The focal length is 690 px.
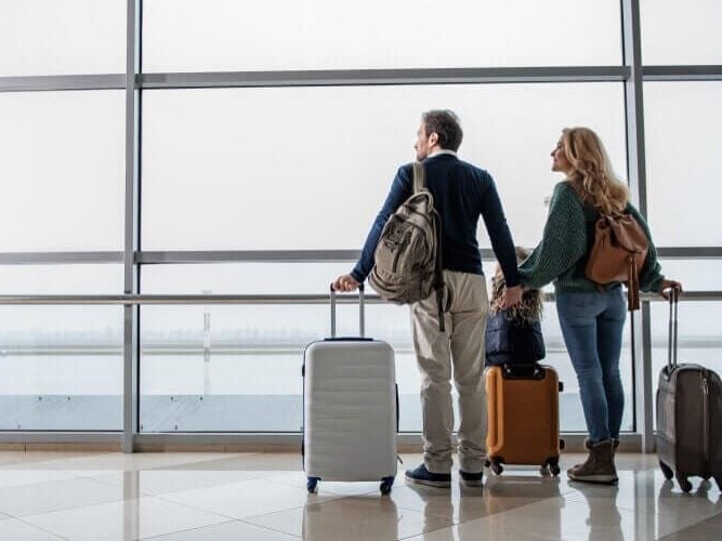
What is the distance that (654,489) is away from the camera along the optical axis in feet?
9.28

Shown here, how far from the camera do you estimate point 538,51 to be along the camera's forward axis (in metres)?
3.97

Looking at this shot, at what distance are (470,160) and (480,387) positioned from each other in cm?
155

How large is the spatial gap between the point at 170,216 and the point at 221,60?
3.07 ft

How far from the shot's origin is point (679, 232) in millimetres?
3941

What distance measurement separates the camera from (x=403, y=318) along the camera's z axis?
3.79 meters

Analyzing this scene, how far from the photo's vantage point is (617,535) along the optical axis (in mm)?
2170

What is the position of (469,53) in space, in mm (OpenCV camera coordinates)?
(604, -1225, 3957)

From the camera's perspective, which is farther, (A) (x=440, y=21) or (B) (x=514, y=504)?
(A) (x=440, y=21)

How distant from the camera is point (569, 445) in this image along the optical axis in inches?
142

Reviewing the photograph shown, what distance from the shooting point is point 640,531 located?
221 cm

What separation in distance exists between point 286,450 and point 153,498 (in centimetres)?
110

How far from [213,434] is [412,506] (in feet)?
4.79

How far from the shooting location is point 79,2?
12.5 feet

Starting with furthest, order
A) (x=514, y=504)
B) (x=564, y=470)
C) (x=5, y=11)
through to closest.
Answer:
(x=5, y=11) > (x=564, y=470) > (x=514, y=504)

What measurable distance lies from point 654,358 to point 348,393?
6.31ft

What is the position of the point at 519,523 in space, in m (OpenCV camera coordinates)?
(0.51, 0.82, 2.29)

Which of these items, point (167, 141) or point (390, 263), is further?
point (167, 141)

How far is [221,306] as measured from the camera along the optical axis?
144 inches

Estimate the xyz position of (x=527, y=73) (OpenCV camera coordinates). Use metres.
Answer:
(0.89, -1.06, 3.80)

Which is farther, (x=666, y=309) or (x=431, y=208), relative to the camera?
(x=666, y=309)

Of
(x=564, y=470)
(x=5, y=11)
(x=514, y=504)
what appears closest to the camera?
(x=514, y=504)

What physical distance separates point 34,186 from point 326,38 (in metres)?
1.87
